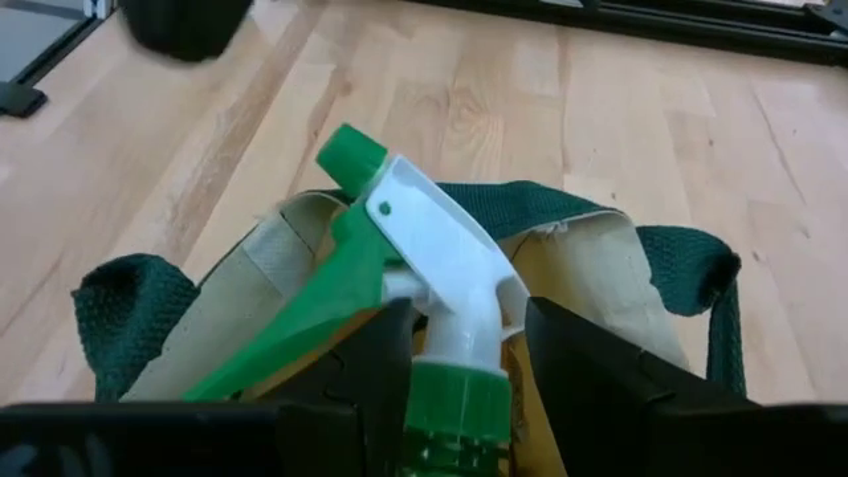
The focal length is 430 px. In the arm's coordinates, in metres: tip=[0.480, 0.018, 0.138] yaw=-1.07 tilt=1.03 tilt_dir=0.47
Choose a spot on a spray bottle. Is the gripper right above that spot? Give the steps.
Spray bottle: at (424, 292)
Going straight down, the gripper lands at: (467, 315)
Gap right in the image ~ -0.011 m
Gap up in the image ~ 0.005 m
Image right, in the arm's axes = (cos(yaw), sin(yaw)) = (cos(-1.07), sin(-1.07)) = (0.480, -0.877)
Image up, in the arm's axes = (-sin(yaw), cos(yaw)) = (0.877, 0.480)
Move = gap right * image right + gap up * image up = -0.011 * (0.480, -0.877) + 0.005 * (0.877, 0.480) = (-0.001, 0.012) m
Goal = tip + move = (0.480, 0.018) + (-0.001, 0.012) = (0.479, 0.030) m
Distance to move = sqrt((-0.001)**2 + 0.012**2) = 0.012 m
Lined up (within 0.02 m)? 0.012 < 0.02, so yes
